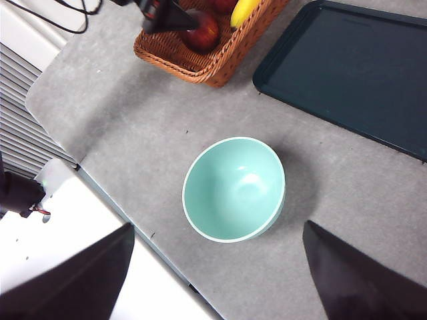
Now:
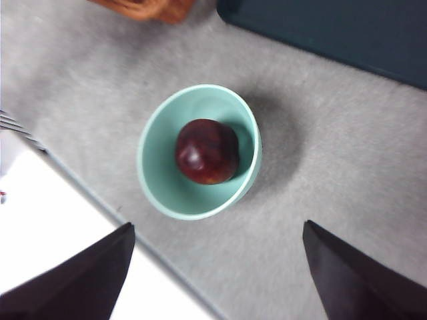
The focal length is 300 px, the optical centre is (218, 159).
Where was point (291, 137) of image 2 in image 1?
[309, 185]
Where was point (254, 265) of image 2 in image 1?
[271, 292]
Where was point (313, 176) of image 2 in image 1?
[325, 219]
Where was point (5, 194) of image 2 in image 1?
[49, 214]
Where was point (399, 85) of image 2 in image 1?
[397, 152]
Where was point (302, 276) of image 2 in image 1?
[313, 304]
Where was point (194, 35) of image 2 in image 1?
[232, 98]
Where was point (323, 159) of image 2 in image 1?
[334, 205]
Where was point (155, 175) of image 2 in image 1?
[193, 205]
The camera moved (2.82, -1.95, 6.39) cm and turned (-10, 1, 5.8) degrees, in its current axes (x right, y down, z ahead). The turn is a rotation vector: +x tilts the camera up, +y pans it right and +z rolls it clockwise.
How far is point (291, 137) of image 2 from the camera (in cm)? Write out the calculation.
Match in image 1: (309, 185)
Lens distortion: small
Corrected for the turn = (309, 185) rotated by (10, -1, -5.8) degrees = (303, 124)
Shift in y = 124 − 137 = -13 px
Pixels from centre = 124 − 159 = -35 px
Depth = (focal length × move down − pixels from centre × move ahead) / shift = (300 × (-1.95) − (-35) × 6.39) / (-13) = (-585 − (-223.65)) / (-13) = -361.35 / (-13) = 27.8 cm
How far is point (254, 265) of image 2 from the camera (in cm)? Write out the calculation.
Match in image 1: (271, 292)
Lens distortion: small
Corrected for the turn = (271, 292) rotated by (10, -1, -5.8) degrees = (273, 228)
Shift in y = 228 − 265 = -37 px
Pixels from centre = 228 − 159 = 69 px
Depth = (focal length × move down − pixels from centre × move ahead) / shift = (300 × (-1.95) − 69 × 6.39) / (-37) = (-585 − 440.91) / (-37) = -1025.91 / (-37) = 27.7 cm
